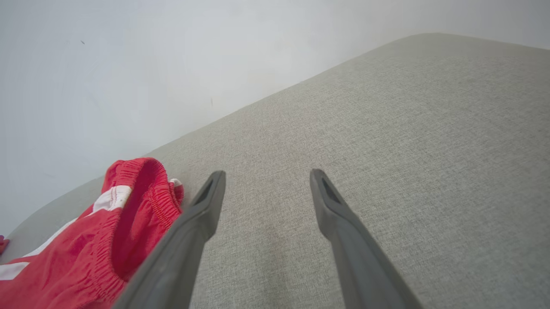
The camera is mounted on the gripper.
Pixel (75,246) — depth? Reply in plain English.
That's 17.9 centimetres.
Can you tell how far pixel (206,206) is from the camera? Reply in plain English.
The camera is 8.6 centimetres from pixel (206,206).
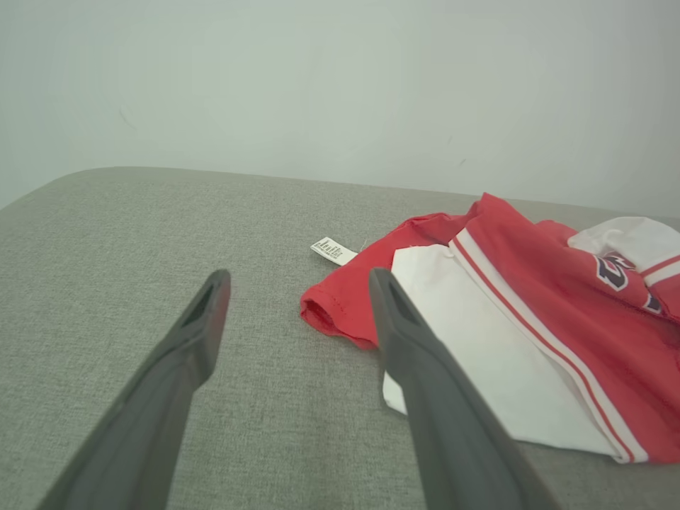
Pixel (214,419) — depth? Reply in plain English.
That's 16.7 centimetres.
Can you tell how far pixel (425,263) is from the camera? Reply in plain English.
The camera is 26.8 centimetres from pixel (425,263).
